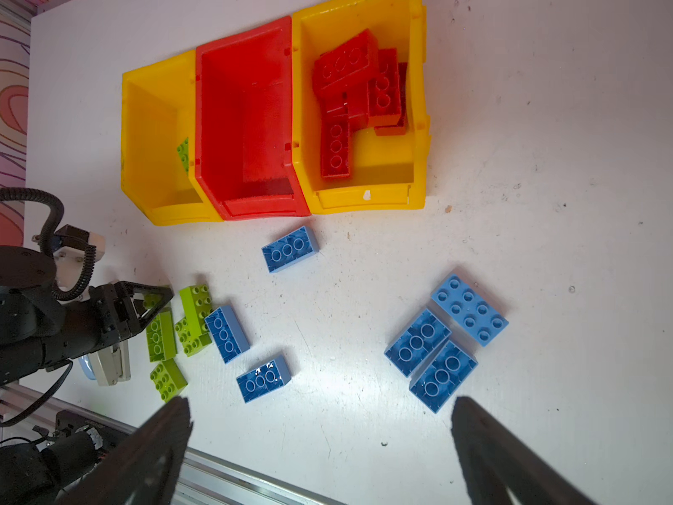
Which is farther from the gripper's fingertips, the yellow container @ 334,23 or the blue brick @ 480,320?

the yellow container

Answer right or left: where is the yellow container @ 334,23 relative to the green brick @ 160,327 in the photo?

right

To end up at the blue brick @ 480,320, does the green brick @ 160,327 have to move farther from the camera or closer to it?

closer

